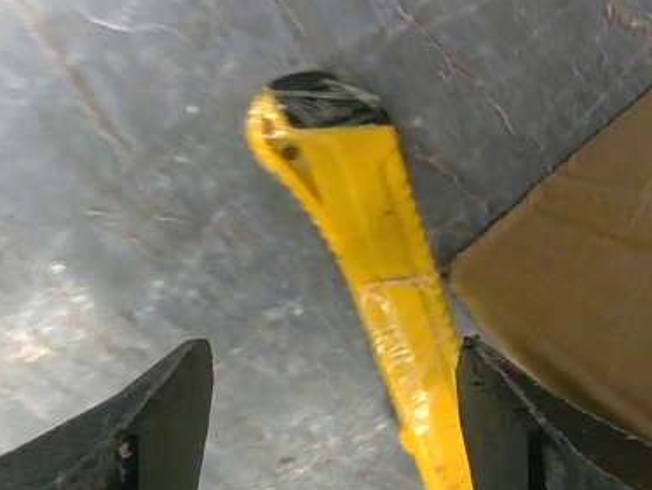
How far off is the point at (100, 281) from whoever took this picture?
Estimated at 6.6 inches.
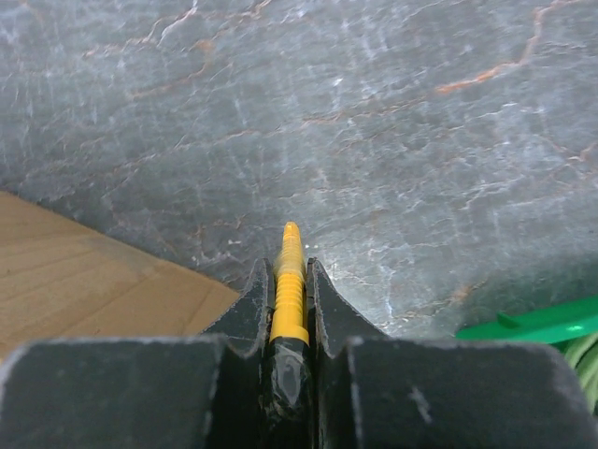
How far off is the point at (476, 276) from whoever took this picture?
Estimated at 11.9 inches.
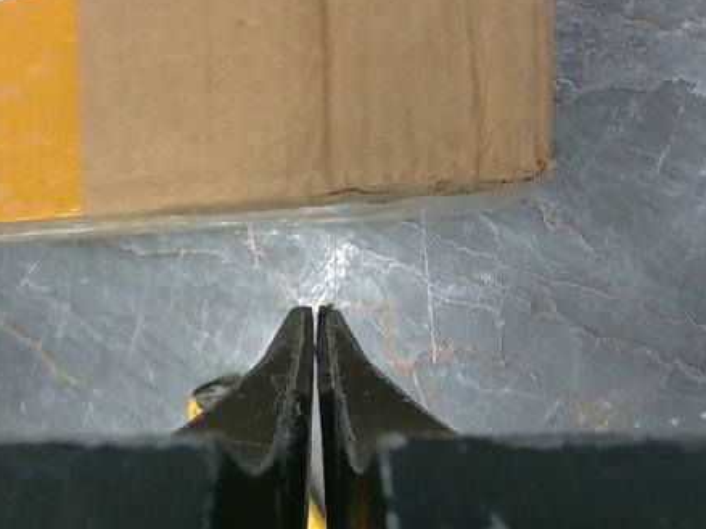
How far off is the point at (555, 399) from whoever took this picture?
Estimated at 9.9 inches.
